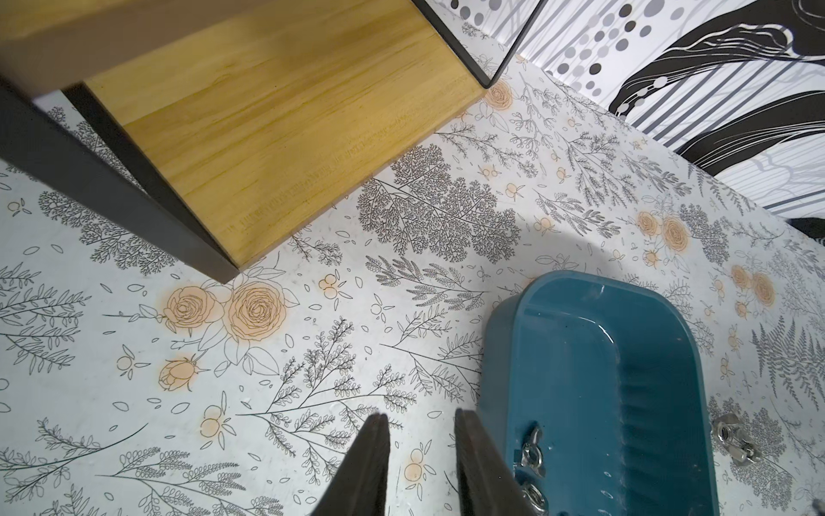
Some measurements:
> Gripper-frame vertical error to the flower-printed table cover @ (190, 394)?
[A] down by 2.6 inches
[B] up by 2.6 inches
A
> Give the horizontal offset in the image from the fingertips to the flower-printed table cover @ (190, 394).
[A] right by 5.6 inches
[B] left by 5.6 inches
B
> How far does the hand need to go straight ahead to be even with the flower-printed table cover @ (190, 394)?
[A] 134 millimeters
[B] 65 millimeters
B
